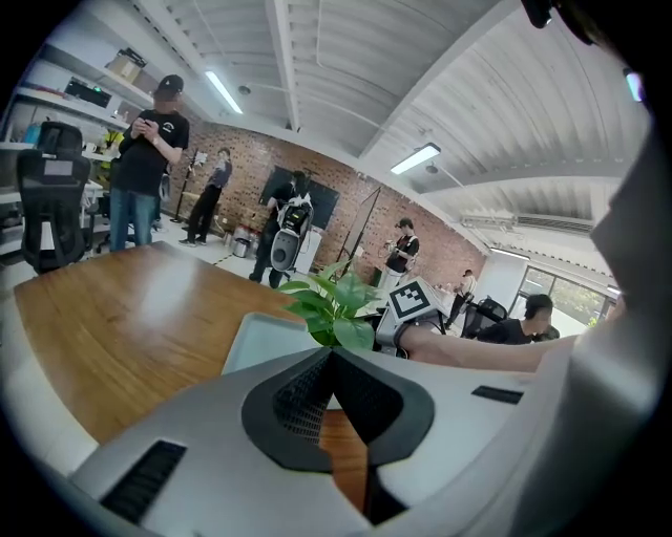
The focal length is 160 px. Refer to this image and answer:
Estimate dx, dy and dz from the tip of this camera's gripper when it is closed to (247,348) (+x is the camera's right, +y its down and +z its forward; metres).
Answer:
(-0.196, 0.129, 0.190)

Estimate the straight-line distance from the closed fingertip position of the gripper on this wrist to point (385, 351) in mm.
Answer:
157

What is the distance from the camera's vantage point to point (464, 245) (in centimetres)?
402.5

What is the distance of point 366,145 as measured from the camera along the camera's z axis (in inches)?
108.09

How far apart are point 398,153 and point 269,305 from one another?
11.217 ft

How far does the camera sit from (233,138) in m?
2.547

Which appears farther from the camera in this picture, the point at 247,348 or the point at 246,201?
the point at 246,201

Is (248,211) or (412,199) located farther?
(412,199)

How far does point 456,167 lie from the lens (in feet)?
6.824

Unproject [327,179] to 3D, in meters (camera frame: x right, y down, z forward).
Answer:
(-0.131, -1.832, 3.115)

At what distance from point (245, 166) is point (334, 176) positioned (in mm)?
1928

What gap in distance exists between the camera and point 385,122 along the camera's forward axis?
1.709m

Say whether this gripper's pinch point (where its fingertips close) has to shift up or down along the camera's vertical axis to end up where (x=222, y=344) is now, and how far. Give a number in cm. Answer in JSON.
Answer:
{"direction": "down", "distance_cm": 11.4}

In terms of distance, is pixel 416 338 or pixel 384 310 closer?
pixel 416 338

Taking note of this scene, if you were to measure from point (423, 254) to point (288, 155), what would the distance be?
13.166ft

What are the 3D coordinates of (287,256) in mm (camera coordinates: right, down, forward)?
(-525, -110, 1764)

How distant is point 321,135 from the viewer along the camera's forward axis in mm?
2843

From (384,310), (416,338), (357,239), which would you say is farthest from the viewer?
(357,239)

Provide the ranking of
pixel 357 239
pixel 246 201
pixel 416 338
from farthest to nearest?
pixel 246 201 → pixel 357 239 → pixel 416 338

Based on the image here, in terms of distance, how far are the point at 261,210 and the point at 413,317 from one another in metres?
3.367

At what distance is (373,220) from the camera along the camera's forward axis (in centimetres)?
347.2

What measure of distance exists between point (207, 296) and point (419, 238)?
429.3cm

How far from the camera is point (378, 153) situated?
9.219 ft

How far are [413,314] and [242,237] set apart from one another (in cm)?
314.0

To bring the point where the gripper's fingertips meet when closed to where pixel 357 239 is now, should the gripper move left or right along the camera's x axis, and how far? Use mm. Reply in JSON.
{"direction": "right", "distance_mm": 270}

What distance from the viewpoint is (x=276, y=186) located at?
7.572ft

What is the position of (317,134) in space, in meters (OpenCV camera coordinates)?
(-0.335, -2.831, 2.827)
